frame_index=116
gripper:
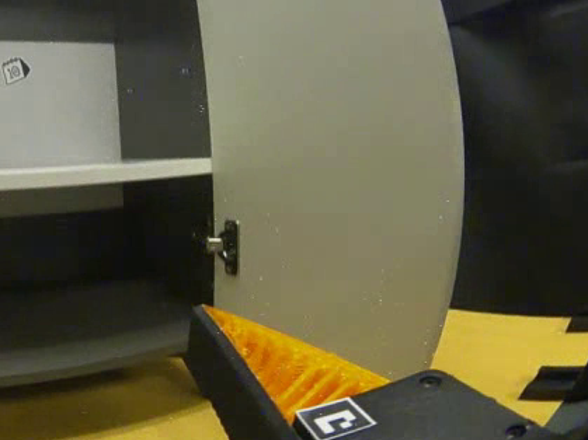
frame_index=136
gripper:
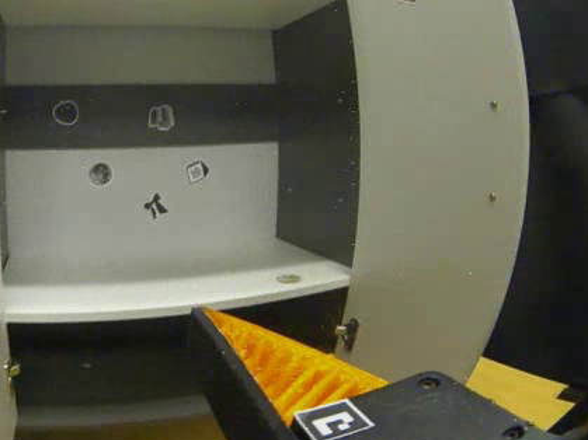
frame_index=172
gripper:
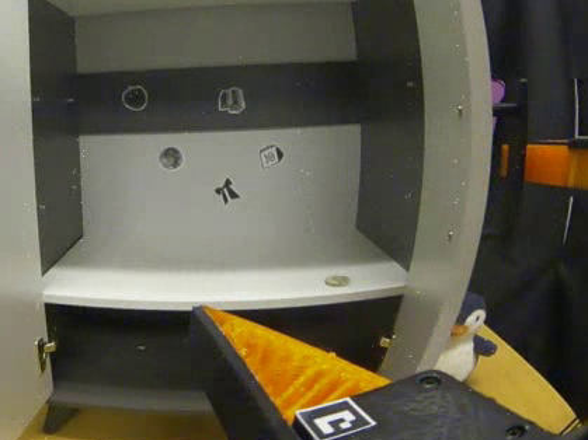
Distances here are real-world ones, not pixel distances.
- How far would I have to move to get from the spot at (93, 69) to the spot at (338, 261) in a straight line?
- About 49.5 centimeters
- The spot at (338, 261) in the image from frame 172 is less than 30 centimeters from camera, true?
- No
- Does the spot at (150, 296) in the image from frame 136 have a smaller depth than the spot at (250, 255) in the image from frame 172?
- Yes
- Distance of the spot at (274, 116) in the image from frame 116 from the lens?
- About 36.3 centimeters
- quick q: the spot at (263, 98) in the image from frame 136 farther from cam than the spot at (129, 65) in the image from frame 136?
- Yes
